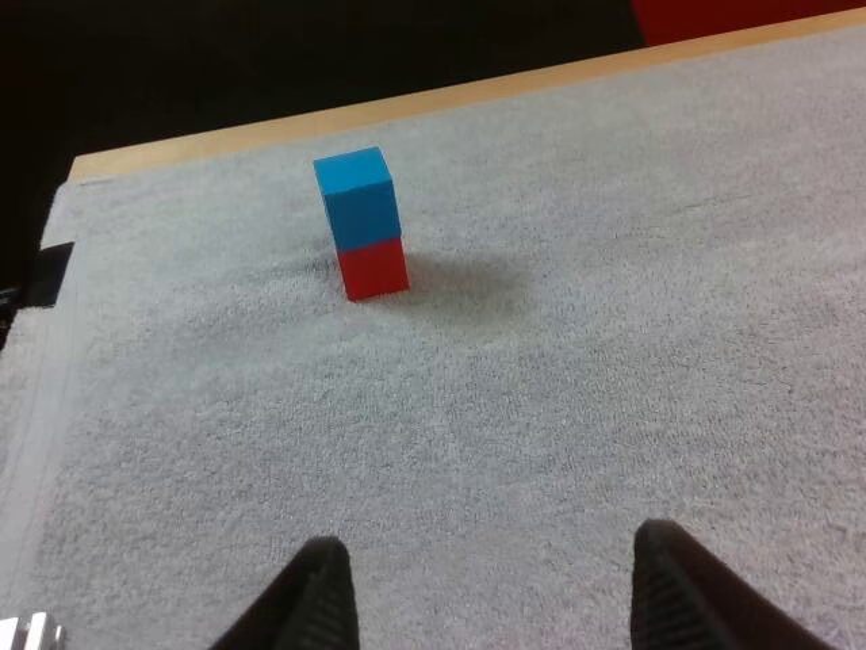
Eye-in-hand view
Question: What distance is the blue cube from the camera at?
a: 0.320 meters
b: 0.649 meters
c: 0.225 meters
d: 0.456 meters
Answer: d

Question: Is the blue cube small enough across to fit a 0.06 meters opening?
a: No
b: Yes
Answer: b

